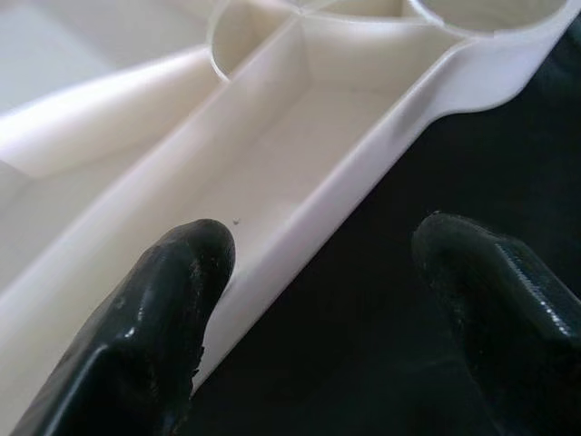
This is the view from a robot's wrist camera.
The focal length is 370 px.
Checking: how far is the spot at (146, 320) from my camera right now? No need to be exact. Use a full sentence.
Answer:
In this image, the depth of the spot at (146, 320) is roughly 2 inches.
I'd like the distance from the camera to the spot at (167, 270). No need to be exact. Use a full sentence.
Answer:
Judging by eye, the spot at (167, 270) is 3 inches from the camera.
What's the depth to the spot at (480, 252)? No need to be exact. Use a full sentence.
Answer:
Along the camera's viewing axis, the spot at (480, 252) is 3 inches out.
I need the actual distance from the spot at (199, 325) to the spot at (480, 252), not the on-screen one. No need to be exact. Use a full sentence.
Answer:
The distance from the spot at (199, 325) to the spot at (480, 252) is 2 inches.
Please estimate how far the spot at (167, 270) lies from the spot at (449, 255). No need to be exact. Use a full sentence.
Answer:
The distance of the spot at (167, 270) from the spot at (449, 255) is about 2 inches.
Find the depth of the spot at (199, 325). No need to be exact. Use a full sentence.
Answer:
Relative to the camera, the spot at (199, 325) sits at a depth of 3 inches.
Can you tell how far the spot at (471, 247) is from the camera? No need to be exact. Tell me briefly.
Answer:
The camera depth at the spot at (471, 247) is 3 inches.
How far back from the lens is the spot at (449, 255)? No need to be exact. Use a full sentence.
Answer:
The distance from the camera to the spot at (449, 255) is 3 inches.
